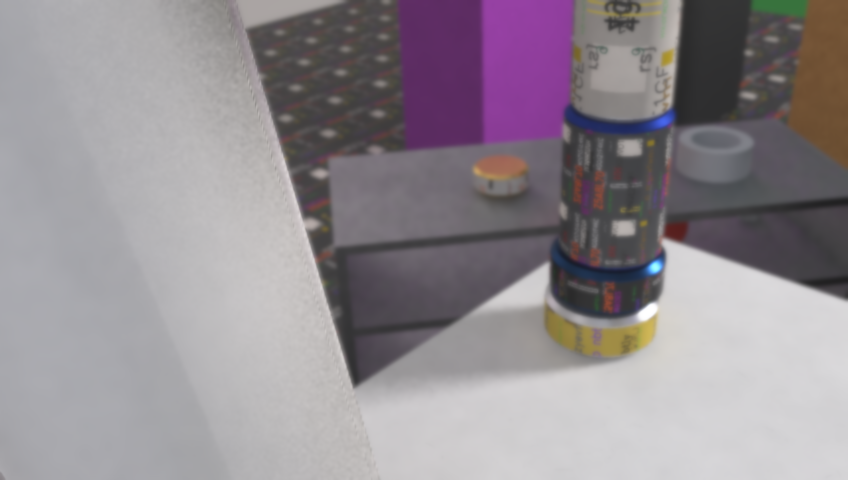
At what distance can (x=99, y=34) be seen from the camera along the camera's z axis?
12.5 cm

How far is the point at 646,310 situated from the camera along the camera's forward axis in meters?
0.628

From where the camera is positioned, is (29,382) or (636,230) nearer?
(29,382)

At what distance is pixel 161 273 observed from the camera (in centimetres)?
14.3

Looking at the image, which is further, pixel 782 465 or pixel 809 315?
pixel 809 315

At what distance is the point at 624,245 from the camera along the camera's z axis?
594mm

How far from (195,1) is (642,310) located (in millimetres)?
533

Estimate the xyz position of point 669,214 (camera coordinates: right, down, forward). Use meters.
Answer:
(0.353, -0.037, 1.241)

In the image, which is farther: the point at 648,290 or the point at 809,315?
the point at 809,315

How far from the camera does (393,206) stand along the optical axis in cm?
130.0

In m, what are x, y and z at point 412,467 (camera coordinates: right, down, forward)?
(-0.007, 0.144, 0.546)

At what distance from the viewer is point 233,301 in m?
0.155

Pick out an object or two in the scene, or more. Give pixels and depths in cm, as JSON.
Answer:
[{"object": "can", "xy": [614, 189], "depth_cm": 57.4}]

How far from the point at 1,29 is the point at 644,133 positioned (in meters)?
0.483

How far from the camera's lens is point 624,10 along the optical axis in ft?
1.706

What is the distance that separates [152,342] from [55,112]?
4.3 centimetres

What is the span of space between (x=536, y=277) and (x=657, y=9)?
28.1cm

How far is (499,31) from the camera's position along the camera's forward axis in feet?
8.977
